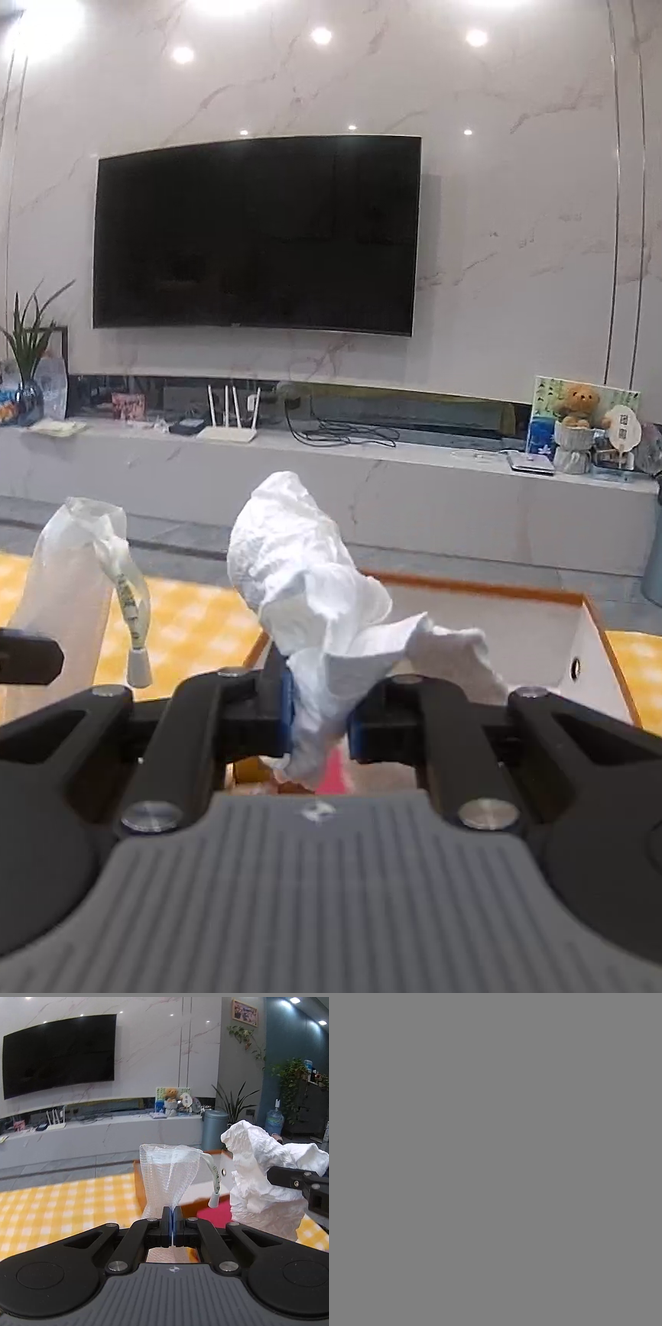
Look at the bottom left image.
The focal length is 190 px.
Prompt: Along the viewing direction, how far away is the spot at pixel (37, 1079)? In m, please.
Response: Approx. 1.365 m.

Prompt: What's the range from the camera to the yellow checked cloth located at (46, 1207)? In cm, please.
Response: Approx. 47.7 cm.

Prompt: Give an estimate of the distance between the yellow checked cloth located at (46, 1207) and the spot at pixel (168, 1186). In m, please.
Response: Approx. 0.510 m.

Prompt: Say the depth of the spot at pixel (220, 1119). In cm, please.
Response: Approx. 169.1 cm.

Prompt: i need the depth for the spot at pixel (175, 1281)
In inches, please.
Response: Approx. 2.1 in.

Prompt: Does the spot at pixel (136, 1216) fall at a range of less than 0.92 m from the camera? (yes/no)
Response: Yes.

